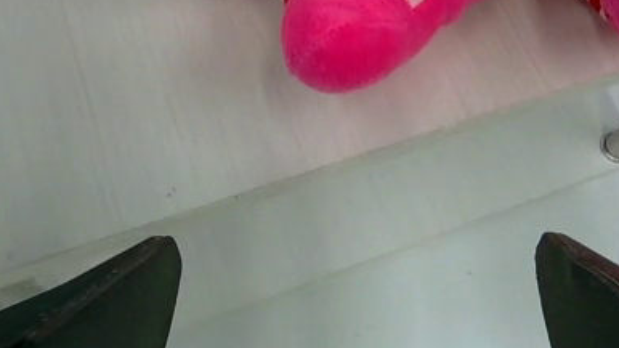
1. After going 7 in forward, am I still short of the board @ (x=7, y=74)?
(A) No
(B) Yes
(A) No
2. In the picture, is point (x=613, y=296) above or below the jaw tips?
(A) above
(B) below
(B) below
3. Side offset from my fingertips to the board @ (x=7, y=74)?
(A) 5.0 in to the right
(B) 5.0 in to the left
(B) 5.0 in to the left
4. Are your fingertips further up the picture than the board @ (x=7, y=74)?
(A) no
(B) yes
(A) no
